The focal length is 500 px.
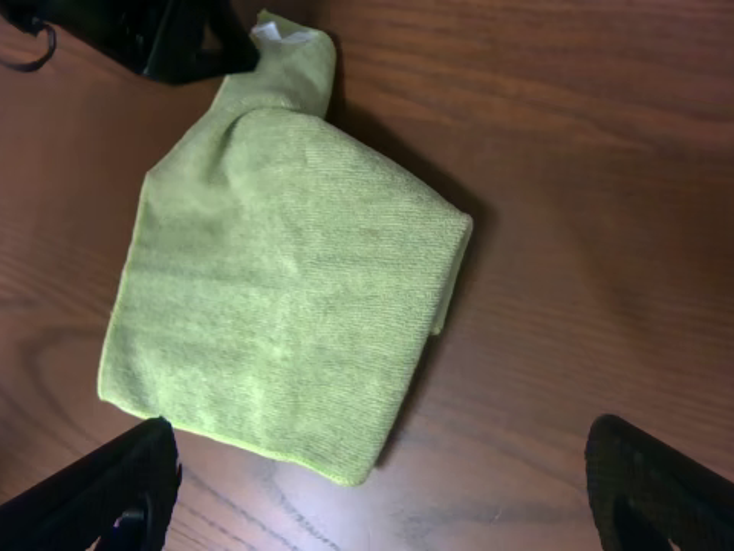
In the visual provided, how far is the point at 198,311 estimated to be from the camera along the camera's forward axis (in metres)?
0.325

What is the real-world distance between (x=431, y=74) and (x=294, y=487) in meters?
0.260

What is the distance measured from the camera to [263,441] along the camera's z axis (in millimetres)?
293

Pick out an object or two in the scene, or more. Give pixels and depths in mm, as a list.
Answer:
- cloth (289, 276): 292 mm

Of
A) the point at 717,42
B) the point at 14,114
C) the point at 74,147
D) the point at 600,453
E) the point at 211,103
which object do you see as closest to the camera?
the point at 600,453

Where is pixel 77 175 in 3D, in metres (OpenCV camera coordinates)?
(-0.223, -0.077, 0.382)

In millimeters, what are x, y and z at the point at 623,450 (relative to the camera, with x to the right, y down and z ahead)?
(41, 28, 79)

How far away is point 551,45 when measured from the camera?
0.930ft

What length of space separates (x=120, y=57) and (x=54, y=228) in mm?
181

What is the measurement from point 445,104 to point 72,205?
0.288 meters

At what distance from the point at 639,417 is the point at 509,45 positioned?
0.714 feet

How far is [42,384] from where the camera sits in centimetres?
35.8

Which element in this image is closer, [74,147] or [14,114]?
[74,147]

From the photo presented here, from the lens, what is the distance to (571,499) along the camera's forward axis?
0.241 meters

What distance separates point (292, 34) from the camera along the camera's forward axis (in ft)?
1.082

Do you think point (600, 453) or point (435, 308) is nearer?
point (600, 453)

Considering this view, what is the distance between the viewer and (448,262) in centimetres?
24.9

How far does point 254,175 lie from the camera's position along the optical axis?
299 millimetres
